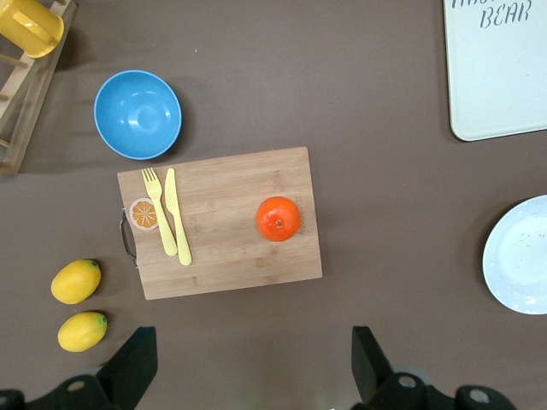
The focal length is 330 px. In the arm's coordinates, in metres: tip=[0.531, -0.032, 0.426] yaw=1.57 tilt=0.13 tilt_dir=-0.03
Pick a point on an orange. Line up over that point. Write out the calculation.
Orange: at (278, 215)
Going straight down, the gripper lands at: (270, 192)
Error right in the image ≈ 0.011 m
Error up in the image ≈ -0.027 m
Image right, in the arm's axes = (cos(yaw), sin(yaw)) = (cos(1.57), sin(1.57)) = (0.001, 1.000)
Image up, in the arm's axes = (-sin(yaw), cos(yaw)) = (-1.000, 0.001)
Move = error right · image right + error up · image up = 0.011 · (0.001, 1.000) + (-0.027) · (-1.000, 0.001) = (0.027, 0.011) m
New position = tip + move = (0.531, -0.032) + (0.027, 0.011) = (0.558, -0.021) m
Length of the move = √(0.027² + 0.011²) = 0.029 m
Lined up before the move (within 0.02 m)? 0.029 ≥ 0.02, so no
